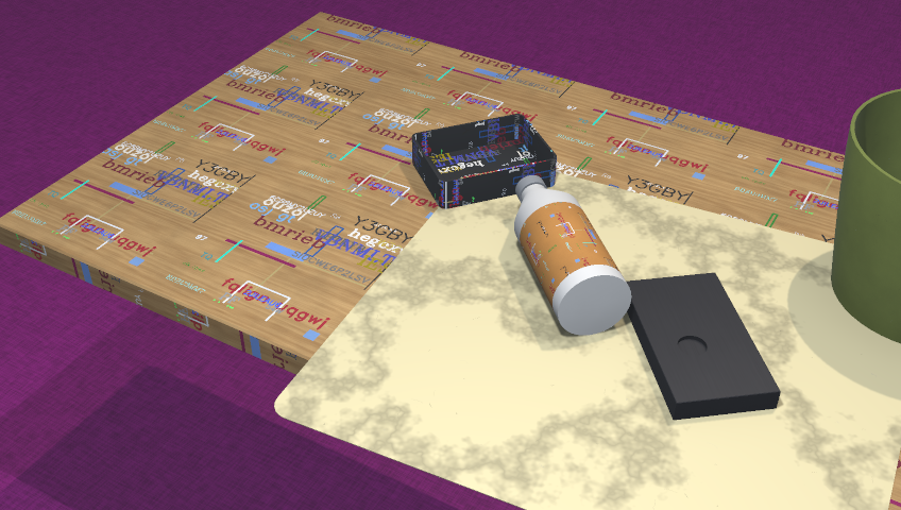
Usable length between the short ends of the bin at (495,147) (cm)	13 centimetres
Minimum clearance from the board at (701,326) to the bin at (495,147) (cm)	19 centimetres
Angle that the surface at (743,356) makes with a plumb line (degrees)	90 degrees
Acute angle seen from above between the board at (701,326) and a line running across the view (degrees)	81 degrees
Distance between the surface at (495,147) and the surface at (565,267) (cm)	30 centimetres
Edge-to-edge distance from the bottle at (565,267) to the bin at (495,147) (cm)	4 centimetres
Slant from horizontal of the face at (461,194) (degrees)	90 degrees
